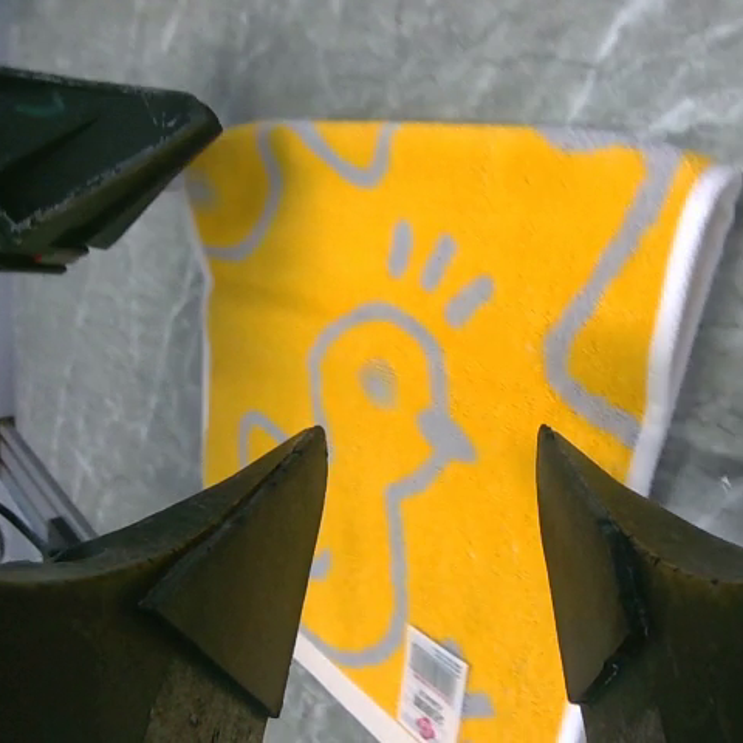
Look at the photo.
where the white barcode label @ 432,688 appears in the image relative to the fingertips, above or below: Below.
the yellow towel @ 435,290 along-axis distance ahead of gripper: 7.5 centimeters.
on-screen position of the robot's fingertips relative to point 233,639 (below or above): Above.
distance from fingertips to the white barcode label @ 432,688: 14.0 centimeters.
